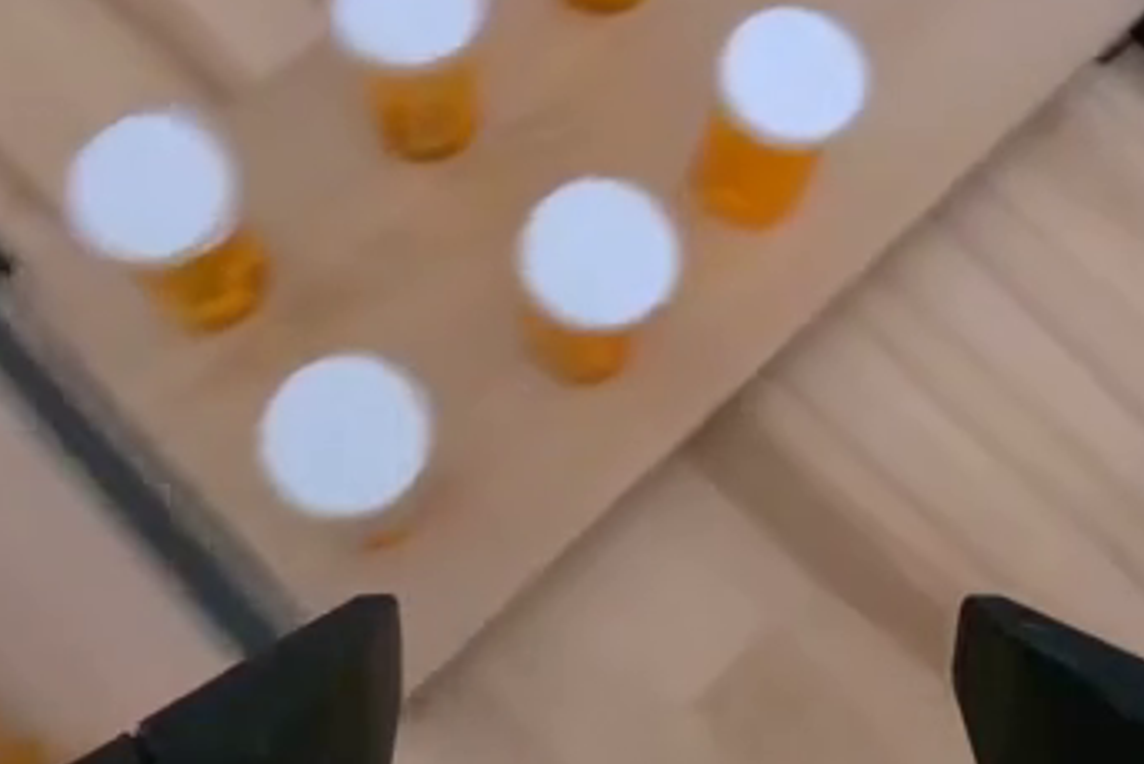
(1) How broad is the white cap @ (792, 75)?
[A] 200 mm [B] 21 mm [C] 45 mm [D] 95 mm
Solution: [C]
